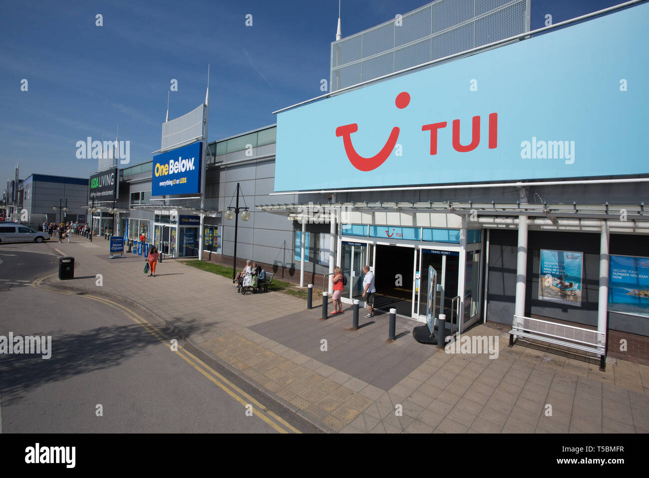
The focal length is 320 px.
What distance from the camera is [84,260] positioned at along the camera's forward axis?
22.0 metres

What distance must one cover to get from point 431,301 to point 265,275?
8.12 metres

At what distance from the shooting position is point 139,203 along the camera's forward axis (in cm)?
3356

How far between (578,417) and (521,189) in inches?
226

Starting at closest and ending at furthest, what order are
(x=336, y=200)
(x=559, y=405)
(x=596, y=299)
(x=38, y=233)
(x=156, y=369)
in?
(x=559, y=405)
(x=156, y=369)
(x=596, y=299)
(x=336, y=200)
(x=38, y=233)

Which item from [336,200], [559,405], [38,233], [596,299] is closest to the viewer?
[559,405]

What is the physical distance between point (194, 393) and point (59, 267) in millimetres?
14090

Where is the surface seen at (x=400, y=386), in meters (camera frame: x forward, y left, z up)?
(6.25, -1.47, -2.84)

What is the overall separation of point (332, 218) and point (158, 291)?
8030mm

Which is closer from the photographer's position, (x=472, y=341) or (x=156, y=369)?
(x=156, y=369)

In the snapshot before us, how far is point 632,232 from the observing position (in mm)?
7367

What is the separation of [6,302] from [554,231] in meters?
17.9

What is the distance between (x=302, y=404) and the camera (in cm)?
556

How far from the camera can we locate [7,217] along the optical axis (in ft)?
252

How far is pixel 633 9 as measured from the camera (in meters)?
7.34

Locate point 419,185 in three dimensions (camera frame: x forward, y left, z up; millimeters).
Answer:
(11008, -3239, 1811)

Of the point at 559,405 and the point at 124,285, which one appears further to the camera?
the point at 124,285

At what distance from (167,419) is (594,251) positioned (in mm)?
10124

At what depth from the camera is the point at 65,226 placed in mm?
37344

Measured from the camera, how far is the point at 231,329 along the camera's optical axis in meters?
9.33

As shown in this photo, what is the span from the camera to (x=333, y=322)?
33.1 feet

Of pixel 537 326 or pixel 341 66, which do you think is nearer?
pixel 537 326

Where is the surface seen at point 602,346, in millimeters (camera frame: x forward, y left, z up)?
(7227, -6223, -2394)
